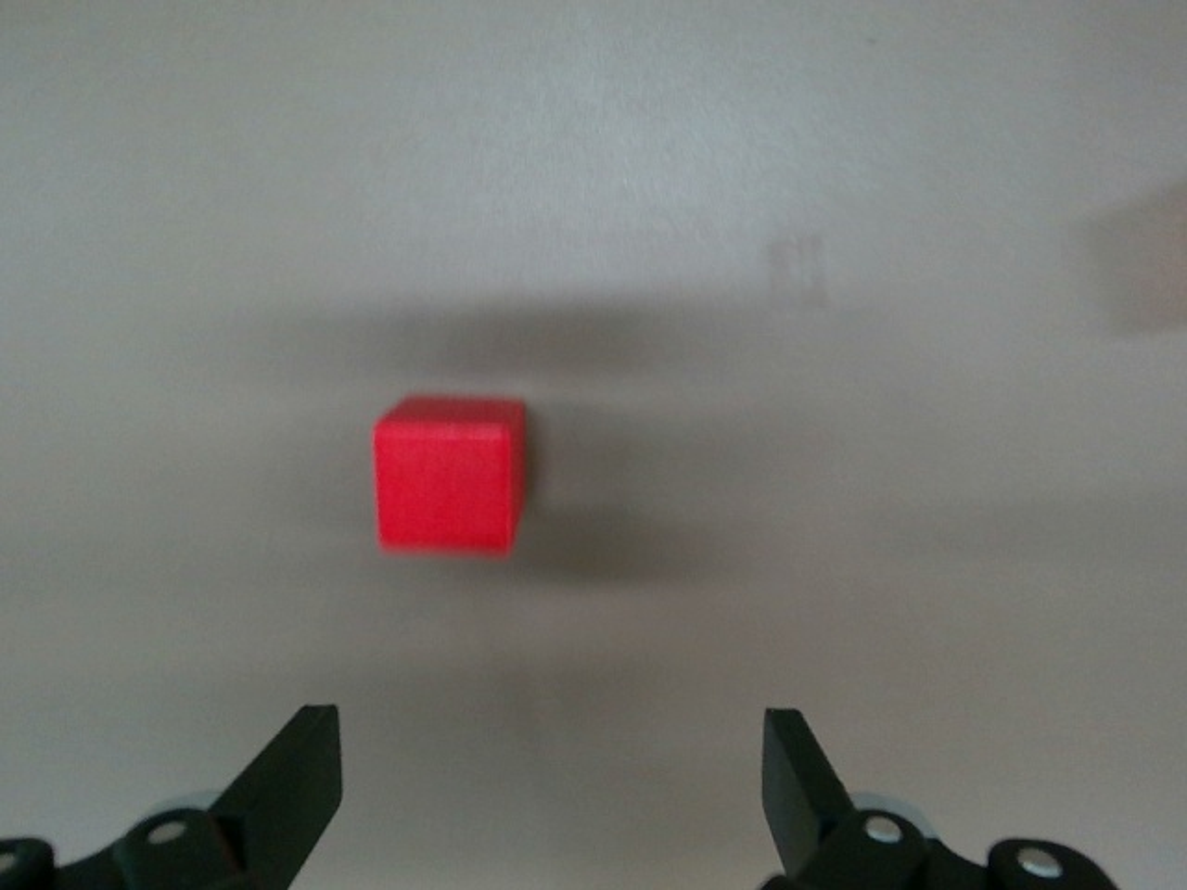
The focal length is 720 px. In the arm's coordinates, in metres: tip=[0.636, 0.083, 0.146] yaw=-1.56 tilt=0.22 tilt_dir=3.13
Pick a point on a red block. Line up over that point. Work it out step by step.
Red block: at (447, 449)
Spot straight below the gripper: (575, 490)
Offset right in the image ~ -0.042 m
Offset up in the image ~ 0.035 m
Image right, in the arm's axes = (cos(yaw), sin(yaw)) = (cos(-1.56), sin(-1.56)) = (0.011, -1.000)
Image up, in the arm's axes = (-sin(yaw), cos(yaw)) = (1.000, 0.011)
Move = offset right * image right + offset up * image up = -0.042 * (0.011, -1.000) + 0.035 * (1.000, 0.011) = (0.035, 0.042) m
Goal = tip + move = (0.636, 0.083) + (0.035, 0.042) = (0.671, 0.125) m
Distance to move = sqrt(0.035**2 + 0.042**2) = 0.055 m
Lined up before moving (within 0.02 m)? 0.055 >= 0.02, so no
